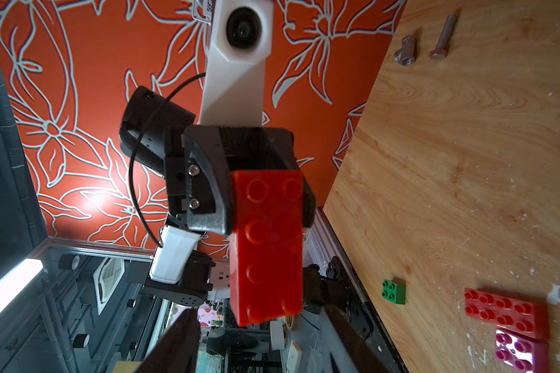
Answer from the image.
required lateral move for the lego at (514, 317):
right
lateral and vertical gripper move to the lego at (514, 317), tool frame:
27.3 cm right, 13.0 cm down
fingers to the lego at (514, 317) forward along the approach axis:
9.6 cm
